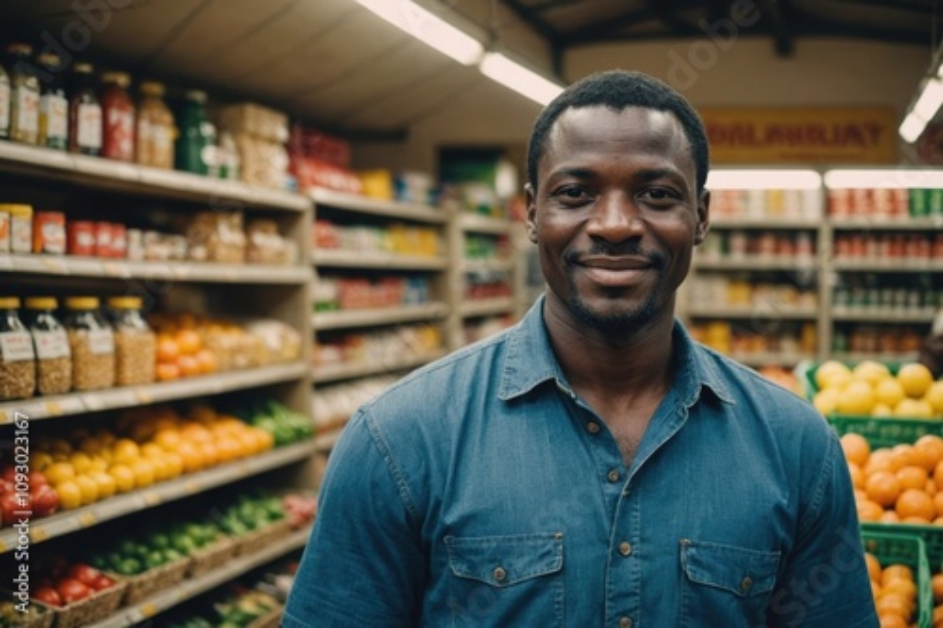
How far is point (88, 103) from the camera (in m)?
3.72
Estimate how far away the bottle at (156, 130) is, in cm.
420.7
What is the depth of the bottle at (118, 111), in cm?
393.8
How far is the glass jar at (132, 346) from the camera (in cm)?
405.5
